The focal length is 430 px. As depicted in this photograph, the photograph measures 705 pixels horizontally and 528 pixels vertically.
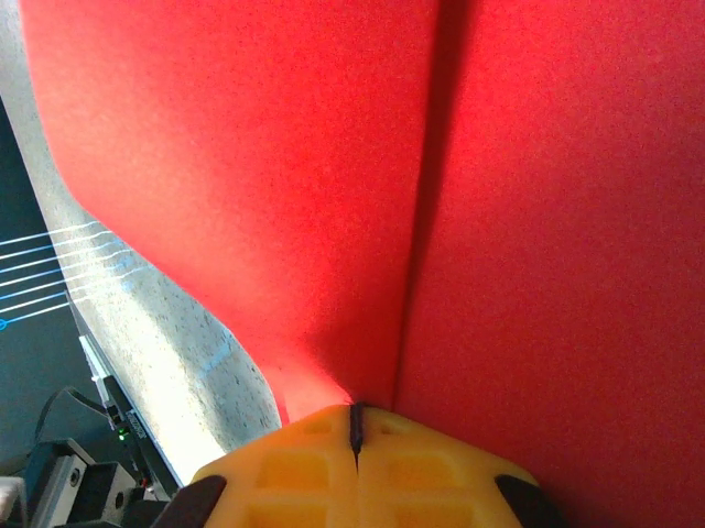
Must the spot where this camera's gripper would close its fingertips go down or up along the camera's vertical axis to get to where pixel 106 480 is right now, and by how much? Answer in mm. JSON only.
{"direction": "down", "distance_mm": 45}

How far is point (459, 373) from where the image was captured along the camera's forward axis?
6.9 cm

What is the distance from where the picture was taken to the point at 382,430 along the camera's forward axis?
3.05 inches

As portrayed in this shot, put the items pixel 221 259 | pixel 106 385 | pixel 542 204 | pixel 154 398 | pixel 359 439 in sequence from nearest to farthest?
1. pixel 542 204
2. pixel 359 439
3. pixel 221 259
4. pixel 154 398
5. pixel 106 385

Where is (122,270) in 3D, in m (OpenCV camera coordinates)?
(-0.135, 0.001, 0.251)

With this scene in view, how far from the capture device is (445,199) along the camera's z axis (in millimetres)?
61

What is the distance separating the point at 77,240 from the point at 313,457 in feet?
1.21

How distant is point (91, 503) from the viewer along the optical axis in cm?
15.5

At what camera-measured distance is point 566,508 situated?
0.204 feet

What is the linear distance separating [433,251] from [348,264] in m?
0.02

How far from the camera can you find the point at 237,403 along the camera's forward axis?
0.16 metres

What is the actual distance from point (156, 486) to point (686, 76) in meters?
0.47

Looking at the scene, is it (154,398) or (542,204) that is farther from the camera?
(154,398)

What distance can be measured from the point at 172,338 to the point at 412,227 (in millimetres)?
175

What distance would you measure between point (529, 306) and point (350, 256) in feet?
0.11

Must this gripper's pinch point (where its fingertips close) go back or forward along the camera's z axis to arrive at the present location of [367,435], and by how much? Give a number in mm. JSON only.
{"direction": "back", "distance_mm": 18}

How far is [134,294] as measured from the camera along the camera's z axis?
245mm

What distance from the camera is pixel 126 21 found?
7.9cm

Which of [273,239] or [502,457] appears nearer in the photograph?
[502,457]

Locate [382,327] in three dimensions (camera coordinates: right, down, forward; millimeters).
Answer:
(5, 11, 80)

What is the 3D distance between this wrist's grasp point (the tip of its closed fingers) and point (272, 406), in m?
0.05

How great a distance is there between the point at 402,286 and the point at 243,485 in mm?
39

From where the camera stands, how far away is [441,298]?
0.07m

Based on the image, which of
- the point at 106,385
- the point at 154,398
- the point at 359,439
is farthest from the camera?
the point at 106,385

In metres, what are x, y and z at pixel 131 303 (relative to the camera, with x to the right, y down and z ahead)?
(-0.136, 0.021, 0.262)

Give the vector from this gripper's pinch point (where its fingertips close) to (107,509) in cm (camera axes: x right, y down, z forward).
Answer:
(-9.0, 5.2, 6.0)

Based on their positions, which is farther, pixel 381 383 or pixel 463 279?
pixel 381 383
